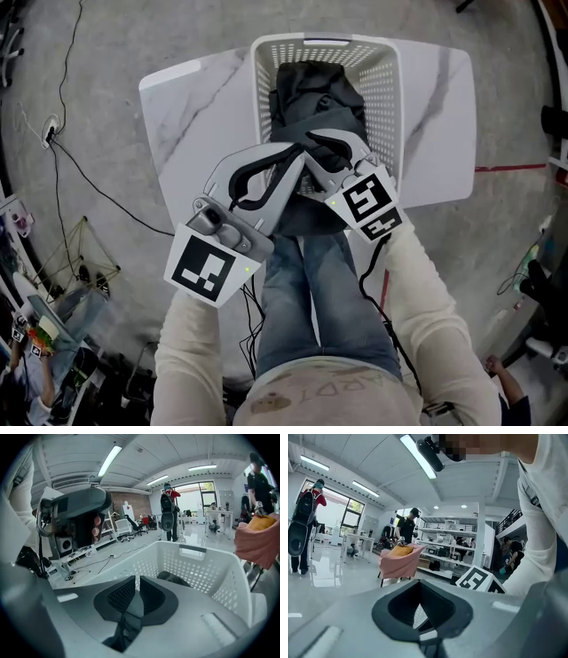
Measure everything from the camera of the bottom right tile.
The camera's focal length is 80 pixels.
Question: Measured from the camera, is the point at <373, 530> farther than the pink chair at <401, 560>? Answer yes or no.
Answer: Yes.

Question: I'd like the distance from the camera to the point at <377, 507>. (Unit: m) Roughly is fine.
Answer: 4.19 m.

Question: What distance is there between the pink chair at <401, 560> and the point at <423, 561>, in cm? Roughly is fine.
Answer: 145 cm.

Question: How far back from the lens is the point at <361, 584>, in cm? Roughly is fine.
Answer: 112 cm.

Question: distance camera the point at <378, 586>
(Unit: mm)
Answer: 1275 mm.

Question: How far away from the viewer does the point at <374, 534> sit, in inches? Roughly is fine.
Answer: 159 in.

